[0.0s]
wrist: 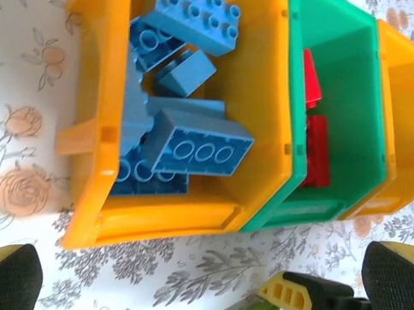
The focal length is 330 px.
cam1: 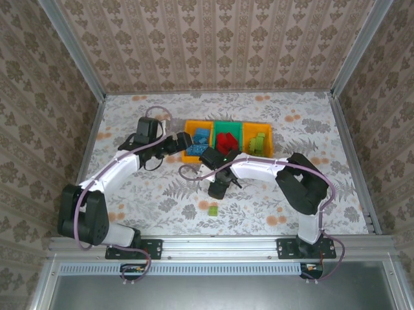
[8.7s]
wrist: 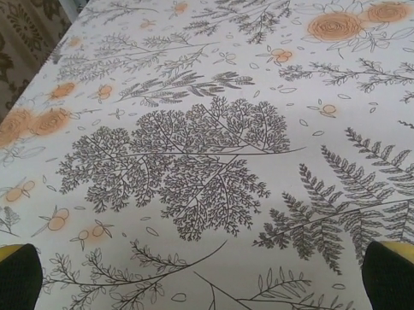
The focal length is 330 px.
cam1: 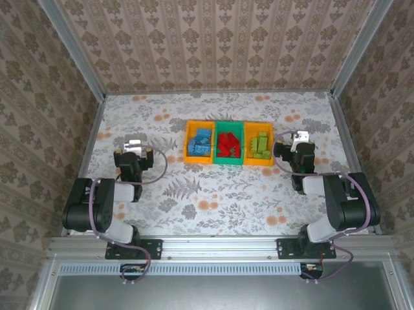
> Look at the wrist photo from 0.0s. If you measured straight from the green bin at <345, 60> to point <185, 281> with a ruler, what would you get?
0.233 m
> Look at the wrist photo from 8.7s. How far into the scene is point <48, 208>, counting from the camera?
0.210 m
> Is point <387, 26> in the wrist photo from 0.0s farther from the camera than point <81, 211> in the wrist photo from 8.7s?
yes
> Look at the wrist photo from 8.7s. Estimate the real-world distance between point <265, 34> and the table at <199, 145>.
0.125 m
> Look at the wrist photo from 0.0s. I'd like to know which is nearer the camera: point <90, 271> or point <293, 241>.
point <90, 271>
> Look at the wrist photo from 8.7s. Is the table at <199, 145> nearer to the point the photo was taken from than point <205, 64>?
yes
